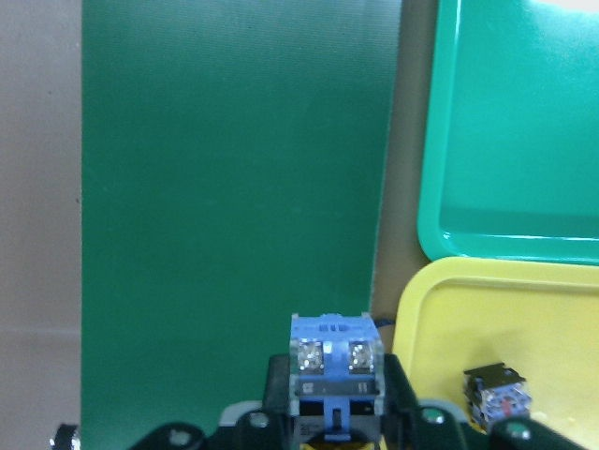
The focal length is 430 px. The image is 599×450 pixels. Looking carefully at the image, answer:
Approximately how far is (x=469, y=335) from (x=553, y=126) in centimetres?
16.1

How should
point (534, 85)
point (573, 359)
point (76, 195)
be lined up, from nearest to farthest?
point (76, 195) < point (534, 85) < point (573, 359)

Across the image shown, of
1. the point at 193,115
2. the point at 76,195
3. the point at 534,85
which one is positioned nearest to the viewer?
the point at 193,115

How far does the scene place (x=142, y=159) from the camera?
0.680 ft

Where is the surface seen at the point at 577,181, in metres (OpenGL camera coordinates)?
(0.196, 0.029, -0.310)

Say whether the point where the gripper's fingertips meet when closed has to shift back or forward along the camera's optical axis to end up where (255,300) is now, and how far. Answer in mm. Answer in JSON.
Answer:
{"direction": "forward", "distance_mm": 65}

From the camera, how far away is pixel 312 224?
0.732ft

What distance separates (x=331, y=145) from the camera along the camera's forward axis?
0.218 metres

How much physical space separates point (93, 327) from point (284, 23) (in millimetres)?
176

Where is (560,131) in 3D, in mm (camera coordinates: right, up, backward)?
(179, 63, -303)

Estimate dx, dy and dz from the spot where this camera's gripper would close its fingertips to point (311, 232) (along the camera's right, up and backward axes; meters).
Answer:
(-0.008, 0.054, -0.064)

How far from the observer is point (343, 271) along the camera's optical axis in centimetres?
22.9

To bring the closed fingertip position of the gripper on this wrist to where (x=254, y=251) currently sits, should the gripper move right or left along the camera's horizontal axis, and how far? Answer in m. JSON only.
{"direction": "left", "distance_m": 0.037}

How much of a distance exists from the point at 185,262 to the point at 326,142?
9.3 centimetres

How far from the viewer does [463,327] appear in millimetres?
318

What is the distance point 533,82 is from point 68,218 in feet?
1.062

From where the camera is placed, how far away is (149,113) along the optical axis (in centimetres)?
20.5

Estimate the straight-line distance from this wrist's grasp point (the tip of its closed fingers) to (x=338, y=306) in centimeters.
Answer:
7.4

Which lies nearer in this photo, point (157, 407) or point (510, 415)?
point (157, 407)

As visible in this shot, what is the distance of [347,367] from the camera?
0.134 m

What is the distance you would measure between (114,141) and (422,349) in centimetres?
24.7

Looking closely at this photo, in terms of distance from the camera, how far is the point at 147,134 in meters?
0.206

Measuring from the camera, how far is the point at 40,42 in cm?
26.1

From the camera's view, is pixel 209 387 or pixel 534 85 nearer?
pixel 209 387

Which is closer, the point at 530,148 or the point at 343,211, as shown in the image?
the point at 343,211

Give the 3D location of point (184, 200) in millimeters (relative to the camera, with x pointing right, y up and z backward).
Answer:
(-59, 11, -213)
